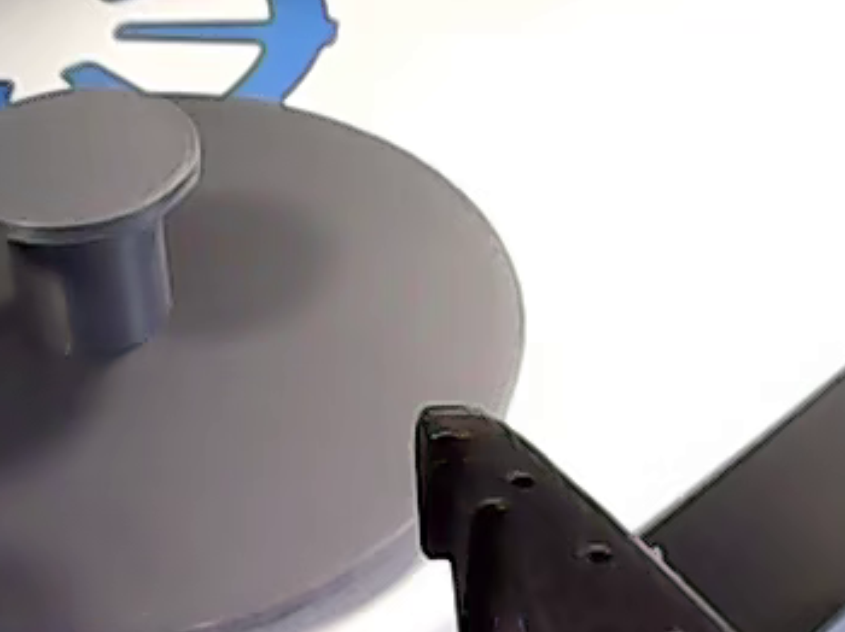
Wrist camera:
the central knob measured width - 2.2 cm
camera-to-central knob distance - 16.1 cm
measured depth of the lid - 17.6 cm
